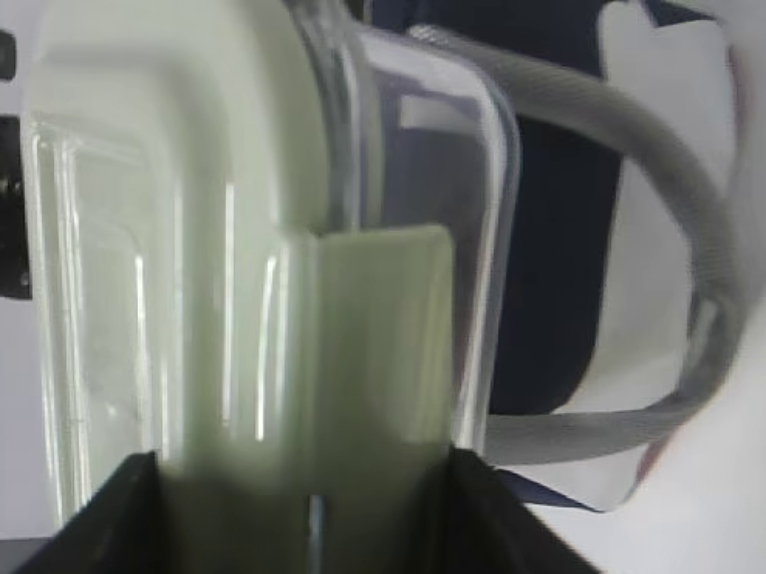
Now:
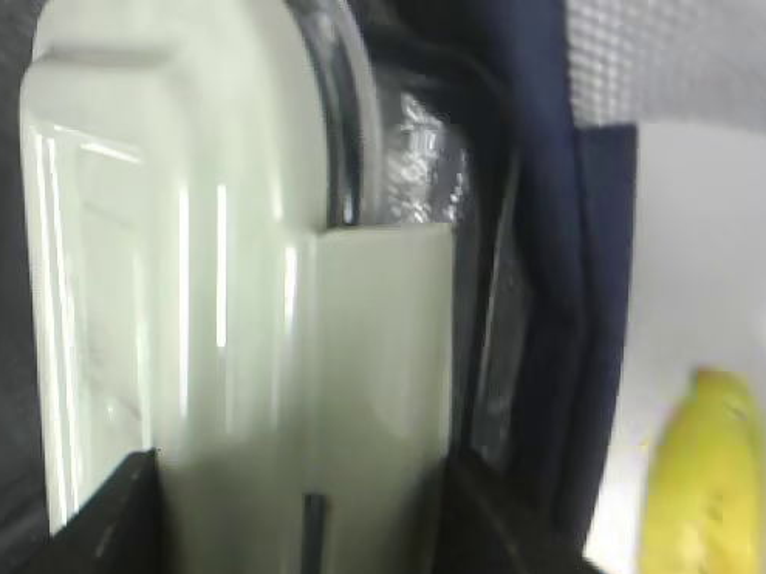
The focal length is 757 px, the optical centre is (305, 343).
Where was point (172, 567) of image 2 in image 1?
on the gripper
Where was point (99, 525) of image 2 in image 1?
on the gripper
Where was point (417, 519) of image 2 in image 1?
on the gripper
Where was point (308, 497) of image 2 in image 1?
moved
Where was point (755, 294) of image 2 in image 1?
out of view
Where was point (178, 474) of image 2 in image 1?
moved
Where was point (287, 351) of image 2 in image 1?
moved
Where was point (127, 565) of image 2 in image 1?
on the gripper
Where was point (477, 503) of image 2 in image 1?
on the gripper
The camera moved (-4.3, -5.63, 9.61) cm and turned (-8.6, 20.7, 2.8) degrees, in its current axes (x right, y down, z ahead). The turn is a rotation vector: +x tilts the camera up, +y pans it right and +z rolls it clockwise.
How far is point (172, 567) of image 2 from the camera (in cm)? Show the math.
Match in image 1: it moves with the camera, so can't triangulate
Depth ≈ 10.9 cm
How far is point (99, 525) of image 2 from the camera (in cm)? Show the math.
Match in image 1: it moves with the camera, so can't triangulate
Depth ≈ 9.2 cm
